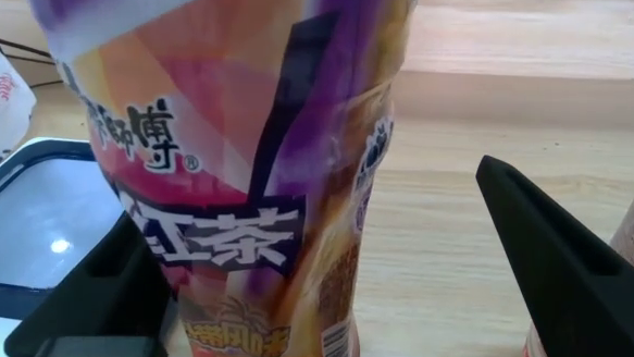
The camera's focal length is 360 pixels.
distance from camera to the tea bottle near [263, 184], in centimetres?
5.5 cm.
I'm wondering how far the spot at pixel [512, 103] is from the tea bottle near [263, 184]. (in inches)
16.1 in.
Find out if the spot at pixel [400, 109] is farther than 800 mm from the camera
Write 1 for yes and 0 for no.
0
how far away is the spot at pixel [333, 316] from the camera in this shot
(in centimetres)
9.9 cm.
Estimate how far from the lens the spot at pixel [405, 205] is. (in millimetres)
262 mm.
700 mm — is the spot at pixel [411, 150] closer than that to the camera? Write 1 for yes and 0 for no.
1
